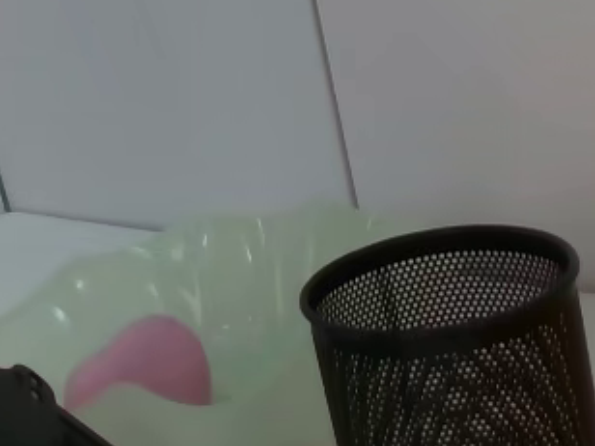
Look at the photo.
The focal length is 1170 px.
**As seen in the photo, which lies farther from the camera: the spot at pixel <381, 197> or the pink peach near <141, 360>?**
The spot at pixel <381, 197>

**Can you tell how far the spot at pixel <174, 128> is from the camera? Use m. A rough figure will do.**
0.78 m

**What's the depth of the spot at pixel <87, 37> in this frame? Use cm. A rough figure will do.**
82 cm

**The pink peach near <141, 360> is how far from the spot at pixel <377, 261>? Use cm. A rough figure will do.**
15 cm

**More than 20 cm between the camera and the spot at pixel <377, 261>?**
Yes

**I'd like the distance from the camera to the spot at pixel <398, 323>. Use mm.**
397 mm

